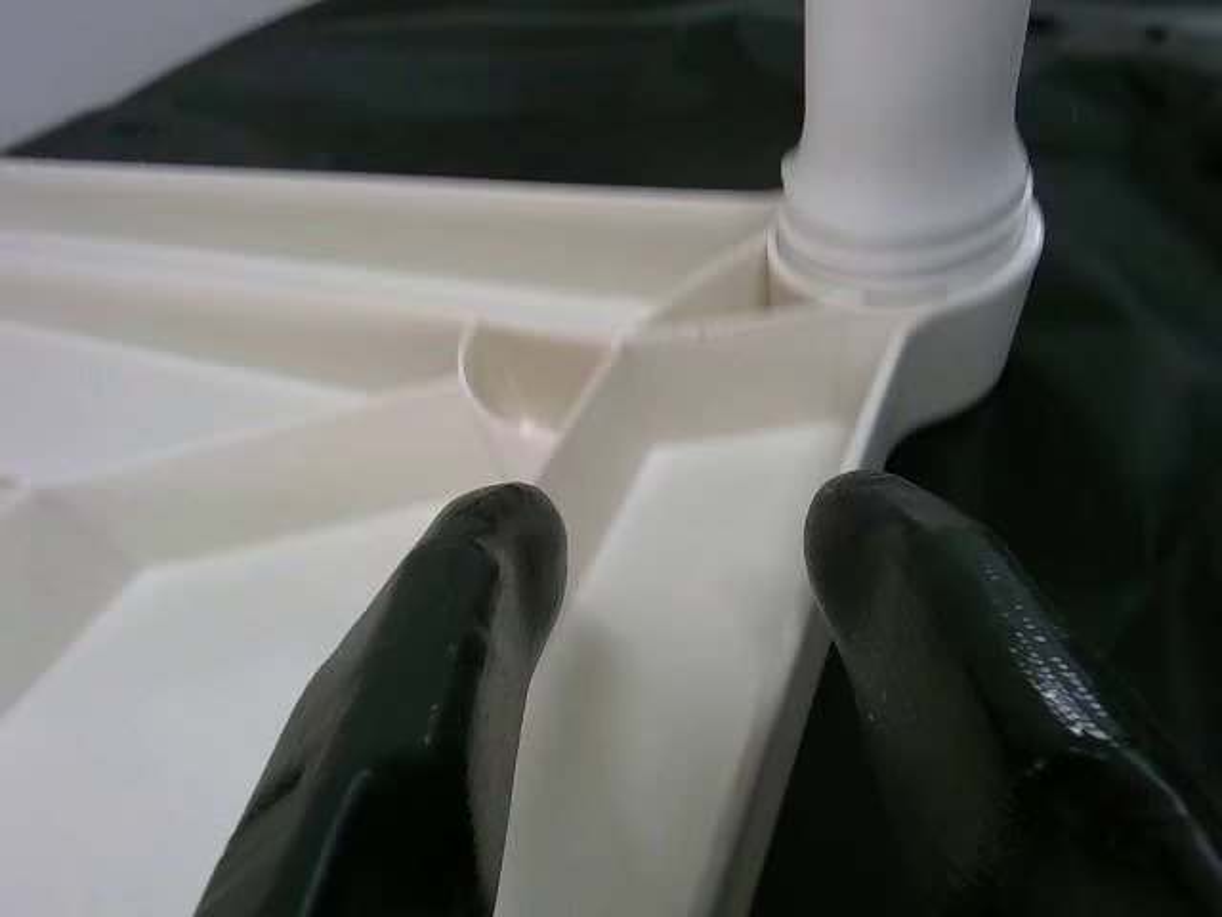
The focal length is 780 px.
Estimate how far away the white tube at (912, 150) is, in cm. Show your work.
True size ≈ 4.2 cm
Edges: (797, 150), (1022, 150)
Apparent size = 1022 − 797 = 225 px
Distance from the camera = focal length × true size ÷ apparent size = 780 × 4.2 ÷ 225 = 14.6 cm
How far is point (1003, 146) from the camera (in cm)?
14.3
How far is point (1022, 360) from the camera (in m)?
0.176
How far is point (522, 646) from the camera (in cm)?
8.1
